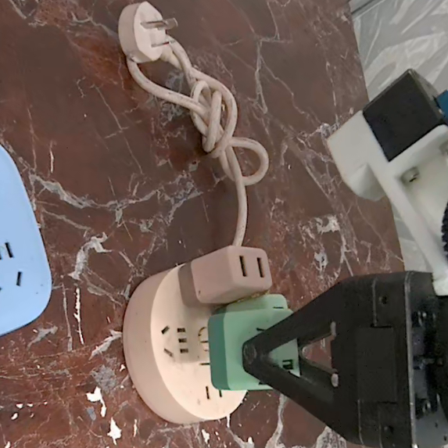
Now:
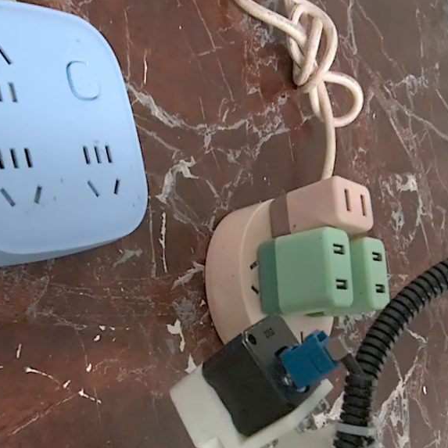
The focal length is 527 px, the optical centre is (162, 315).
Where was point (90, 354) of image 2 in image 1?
[8, 433]
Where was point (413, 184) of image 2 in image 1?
[334, 225]
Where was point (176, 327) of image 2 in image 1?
[96, 395]
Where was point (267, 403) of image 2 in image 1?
moved
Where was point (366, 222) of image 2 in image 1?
[264, 282]
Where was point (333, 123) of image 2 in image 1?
[243, 183]
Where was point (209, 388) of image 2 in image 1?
moved
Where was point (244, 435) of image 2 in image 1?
moved
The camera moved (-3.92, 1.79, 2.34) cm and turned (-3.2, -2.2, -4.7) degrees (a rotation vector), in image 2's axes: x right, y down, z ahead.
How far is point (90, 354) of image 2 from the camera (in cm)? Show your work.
In image 1: (8, 433)
Lens distortion: small, but non-square pixels can throw off triangulation
Estimated depth ~ 26.2 cm
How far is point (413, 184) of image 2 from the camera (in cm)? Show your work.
In image 1: (334, 225)
Lens distortion: small, but non-square pixels can throw off triangulation
Estimated depth ~ 54.7 cm
